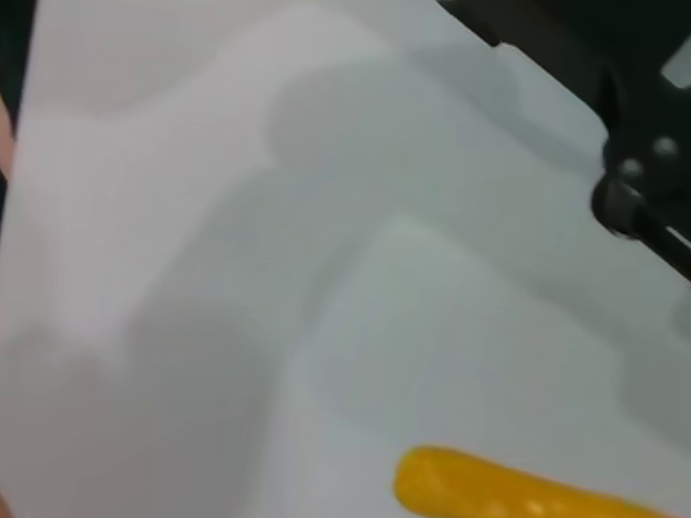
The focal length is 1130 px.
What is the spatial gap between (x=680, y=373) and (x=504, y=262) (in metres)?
0.075

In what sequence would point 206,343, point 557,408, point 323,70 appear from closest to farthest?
1. point 557,408
2. point 206,343
3. point 323,70

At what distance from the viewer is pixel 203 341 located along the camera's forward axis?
395 mm

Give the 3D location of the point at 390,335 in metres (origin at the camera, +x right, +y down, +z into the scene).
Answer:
(0.015, 0.025, 0.374)

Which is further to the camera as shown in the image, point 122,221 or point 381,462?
point 122,221

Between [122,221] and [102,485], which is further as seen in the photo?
[122,221]

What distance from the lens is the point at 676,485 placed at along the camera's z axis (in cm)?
31.0

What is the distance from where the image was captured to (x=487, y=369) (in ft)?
1.164

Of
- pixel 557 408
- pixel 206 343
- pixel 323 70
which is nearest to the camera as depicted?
pixel 557 408

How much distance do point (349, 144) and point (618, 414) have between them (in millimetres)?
165

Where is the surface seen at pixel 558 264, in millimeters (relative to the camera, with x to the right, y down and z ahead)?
(71, 2, 374)

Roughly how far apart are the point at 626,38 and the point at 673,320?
0.353 feet

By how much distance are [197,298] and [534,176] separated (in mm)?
128

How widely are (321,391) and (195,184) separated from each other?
0.122m

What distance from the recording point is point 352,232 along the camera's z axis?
411 millimetres

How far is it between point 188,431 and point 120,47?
0.224 metres

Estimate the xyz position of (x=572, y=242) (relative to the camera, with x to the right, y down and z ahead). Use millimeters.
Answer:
(77, -6, 380)

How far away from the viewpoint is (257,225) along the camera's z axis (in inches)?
16.81

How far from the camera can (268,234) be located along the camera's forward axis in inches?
16.59

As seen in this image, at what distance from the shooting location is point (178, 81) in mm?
499

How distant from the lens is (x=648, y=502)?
1.016 ft

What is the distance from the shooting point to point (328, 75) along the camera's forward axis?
0.475 m

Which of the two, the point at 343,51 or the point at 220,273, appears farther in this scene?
the point at 343,51
